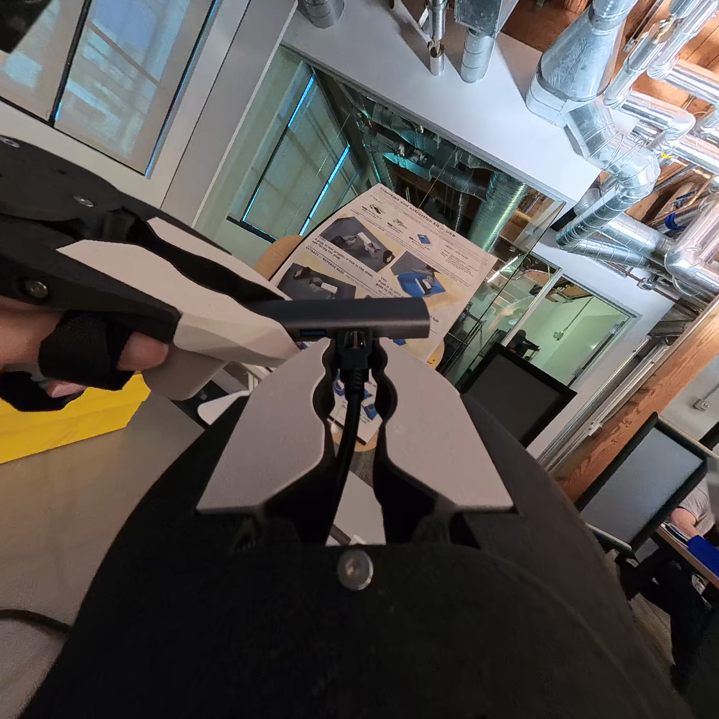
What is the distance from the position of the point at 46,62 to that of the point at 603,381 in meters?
5.598

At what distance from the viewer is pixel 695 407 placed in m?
3.855

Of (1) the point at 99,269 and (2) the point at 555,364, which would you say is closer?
(1) the point at 99,269

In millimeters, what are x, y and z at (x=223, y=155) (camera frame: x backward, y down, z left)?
(-2822, -1908, 1274)

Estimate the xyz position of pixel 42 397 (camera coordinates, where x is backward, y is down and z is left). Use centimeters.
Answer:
(-15.0, 1.9, 15.8)

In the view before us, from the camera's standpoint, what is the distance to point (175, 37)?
2415mm

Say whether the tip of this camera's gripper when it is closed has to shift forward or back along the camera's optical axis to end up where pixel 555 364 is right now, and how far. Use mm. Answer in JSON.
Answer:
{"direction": "forward", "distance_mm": 4161}

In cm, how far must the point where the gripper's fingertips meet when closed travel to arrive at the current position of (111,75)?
348.5

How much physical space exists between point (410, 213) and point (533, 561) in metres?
0.626

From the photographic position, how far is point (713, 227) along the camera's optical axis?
2.302 meters

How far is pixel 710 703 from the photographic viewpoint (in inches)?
28.16

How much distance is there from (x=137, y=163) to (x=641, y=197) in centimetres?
407.4

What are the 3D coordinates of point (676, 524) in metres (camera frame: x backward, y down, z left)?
(-1.971, 1.075, -2.069)

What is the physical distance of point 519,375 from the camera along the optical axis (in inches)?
33.93

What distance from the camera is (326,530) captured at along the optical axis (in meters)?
0.102

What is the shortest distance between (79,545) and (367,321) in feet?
1.134

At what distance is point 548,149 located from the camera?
2.311 m

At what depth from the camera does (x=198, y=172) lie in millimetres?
2894

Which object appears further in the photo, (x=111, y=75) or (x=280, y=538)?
(x=111, y=75)

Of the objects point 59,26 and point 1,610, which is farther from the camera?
point 59,26

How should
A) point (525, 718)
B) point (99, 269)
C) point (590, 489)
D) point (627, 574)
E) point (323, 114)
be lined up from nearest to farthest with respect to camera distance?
point (525, 718)
point (99, 269)
point (590, 489)
point (627, 574)
point (323, 114)

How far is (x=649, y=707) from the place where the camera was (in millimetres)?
40

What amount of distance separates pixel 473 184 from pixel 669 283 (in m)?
2.425

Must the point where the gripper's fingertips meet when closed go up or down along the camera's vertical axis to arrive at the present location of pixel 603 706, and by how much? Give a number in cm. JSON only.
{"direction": "down", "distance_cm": 5.0}

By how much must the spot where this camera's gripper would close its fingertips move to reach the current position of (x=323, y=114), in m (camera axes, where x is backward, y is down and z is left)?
(-4.117, -3.451, 0.509)

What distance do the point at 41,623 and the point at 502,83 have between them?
3.426 m

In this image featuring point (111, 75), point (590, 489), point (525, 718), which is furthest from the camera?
point (111, 75)
